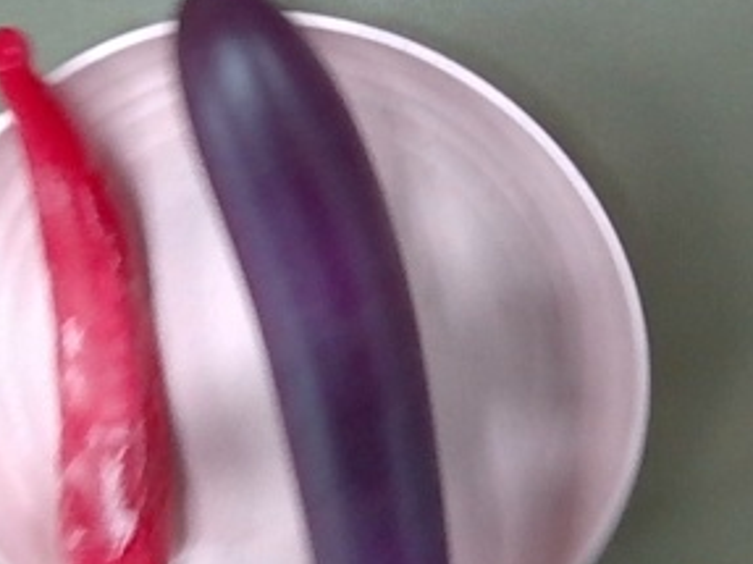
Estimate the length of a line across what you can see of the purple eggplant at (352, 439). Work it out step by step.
Actual span: about 3.2 cm
Edges: (293, 453), (431, 422)
Span in the image = sqrt((431 - 293)^2 + (453 - 422)^2) = 141 px
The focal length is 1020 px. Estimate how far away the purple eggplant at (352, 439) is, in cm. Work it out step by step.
Depth = focal length * actual span / span in the image = 1020 * 3.2 / 141 = 23.1 cm
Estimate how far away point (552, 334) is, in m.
0.274
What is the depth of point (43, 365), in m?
0.285
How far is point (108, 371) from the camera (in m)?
0.268
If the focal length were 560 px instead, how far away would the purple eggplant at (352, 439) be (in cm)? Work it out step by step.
Depth = focal length * actual span / span in the image = 560 * 3.2 / 141 = 12.7 cm
